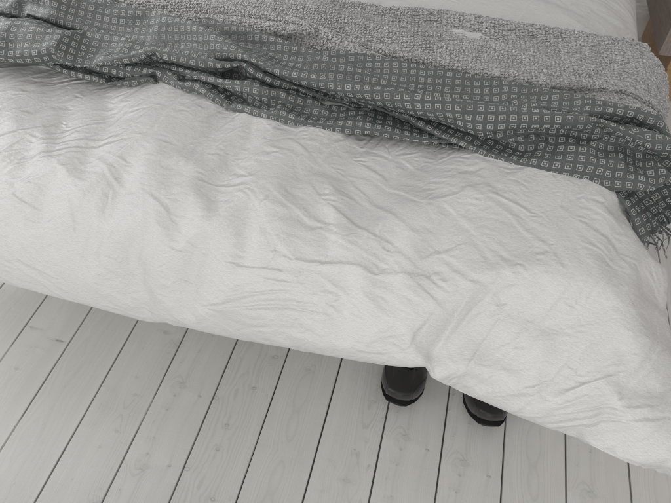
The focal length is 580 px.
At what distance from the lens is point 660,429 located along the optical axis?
1017mm

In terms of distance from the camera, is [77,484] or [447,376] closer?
[447,376]

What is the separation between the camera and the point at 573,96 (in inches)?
50.6

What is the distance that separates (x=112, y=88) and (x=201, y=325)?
0.67 m

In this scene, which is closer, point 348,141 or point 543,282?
point 543,282

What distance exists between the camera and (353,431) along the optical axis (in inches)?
55.5

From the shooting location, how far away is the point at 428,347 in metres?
1.11

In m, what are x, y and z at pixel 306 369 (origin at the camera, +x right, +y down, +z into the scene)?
(-0.08, 0.31, 1.52)

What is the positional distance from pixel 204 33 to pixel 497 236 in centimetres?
87

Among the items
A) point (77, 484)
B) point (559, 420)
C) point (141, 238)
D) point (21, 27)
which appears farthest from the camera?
point (21, 27)

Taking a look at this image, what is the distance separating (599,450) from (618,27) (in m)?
1.21

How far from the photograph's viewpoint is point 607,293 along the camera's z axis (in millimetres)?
1070

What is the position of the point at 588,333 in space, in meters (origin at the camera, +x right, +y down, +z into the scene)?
(0.46, 0.15, 1.06)

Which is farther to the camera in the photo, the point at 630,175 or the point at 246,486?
the point at 246,486

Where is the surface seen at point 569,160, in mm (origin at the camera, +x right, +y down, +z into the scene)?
(487, -190, 1209)

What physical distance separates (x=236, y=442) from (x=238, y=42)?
1.01 m

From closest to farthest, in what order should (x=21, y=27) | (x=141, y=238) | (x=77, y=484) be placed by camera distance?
(x=141, y=238), (x=77, y=484), (x=21, y=27)

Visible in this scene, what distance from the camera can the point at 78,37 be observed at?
1.46 metres

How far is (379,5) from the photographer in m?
1.63

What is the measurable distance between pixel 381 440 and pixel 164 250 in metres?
0.73

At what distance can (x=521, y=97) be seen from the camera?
4.35ft

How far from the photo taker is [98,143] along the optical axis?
4.29ft

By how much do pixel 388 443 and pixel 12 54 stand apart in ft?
4.32
